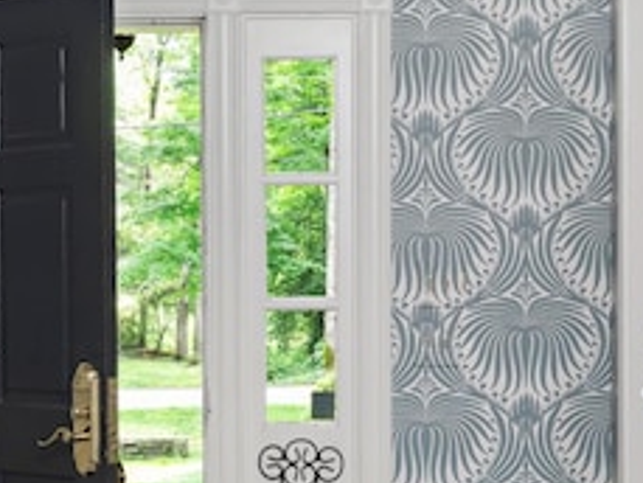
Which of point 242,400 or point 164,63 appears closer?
point 242,400

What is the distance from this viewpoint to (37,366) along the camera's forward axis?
4.49m

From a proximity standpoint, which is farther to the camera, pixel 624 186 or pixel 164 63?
pixel 164 63

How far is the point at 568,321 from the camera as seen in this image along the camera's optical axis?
4.89 metres

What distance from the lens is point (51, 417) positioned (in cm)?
441

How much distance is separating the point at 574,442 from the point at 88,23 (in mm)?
1870

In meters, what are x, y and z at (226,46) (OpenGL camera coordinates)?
(-0.28, 0.57, -4.84)

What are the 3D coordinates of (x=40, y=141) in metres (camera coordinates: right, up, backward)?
(-0.77, 0.27, -4.50)

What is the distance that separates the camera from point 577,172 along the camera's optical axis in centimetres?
490

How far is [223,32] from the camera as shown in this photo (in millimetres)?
4840

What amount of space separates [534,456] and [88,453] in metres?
1.38

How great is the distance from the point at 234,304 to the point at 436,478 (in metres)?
0.79

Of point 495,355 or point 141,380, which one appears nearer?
point 495,355

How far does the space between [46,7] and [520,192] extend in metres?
1.48

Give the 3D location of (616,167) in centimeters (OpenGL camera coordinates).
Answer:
(87, 22, -486)

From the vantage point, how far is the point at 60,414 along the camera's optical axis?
4391 mm

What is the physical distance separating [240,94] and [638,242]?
1.23m

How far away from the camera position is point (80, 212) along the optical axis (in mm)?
4383

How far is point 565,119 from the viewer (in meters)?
4.90

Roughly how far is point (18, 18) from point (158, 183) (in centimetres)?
563

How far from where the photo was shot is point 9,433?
14.9ft
